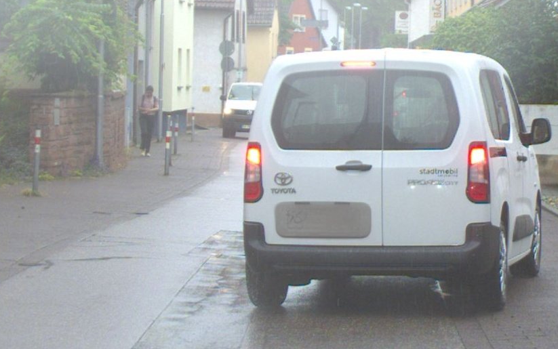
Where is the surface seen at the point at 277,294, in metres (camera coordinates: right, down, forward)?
(-0.01, 0.80, 15.58)

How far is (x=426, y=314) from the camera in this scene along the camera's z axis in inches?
632

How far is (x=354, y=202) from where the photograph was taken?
50.5 feet

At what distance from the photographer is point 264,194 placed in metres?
15.5

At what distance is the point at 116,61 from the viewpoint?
37.7 metres

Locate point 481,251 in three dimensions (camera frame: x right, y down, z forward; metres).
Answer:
(1.33, 0.50, 15.32)

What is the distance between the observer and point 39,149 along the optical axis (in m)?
36.8

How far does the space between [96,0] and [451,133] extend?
18.0m

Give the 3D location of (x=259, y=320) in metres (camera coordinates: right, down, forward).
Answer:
(-0.13, 0.96, 15.34)

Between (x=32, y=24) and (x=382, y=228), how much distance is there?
979 inches

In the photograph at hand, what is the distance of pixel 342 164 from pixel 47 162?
2127cm

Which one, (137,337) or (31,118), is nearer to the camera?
(137,337)

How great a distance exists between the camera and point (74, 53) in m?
37.4

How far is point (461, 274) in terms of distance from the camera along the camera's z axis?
15285mm

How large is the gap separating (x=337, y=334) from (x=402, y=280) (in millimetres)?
633

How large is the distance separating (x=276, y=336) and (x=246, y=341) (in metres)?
0.38

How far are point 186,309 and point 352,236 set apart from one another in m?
1.21

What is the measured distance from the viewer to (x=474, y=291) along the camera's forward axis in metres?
15.6

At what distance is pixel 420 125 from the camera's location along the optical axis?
15.4 meters
